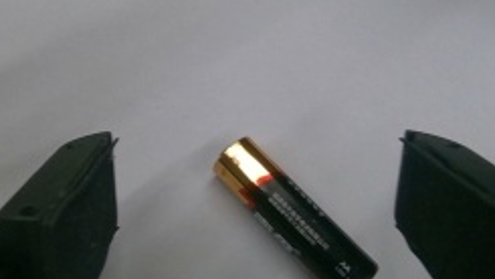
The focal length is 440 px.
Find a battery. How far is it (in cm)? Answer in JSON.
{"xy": [300, 225], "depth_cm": 11.6}
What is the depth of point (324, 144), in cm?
13.9
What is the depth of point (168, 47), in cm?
14.8
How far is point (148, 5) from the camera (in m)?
0.156
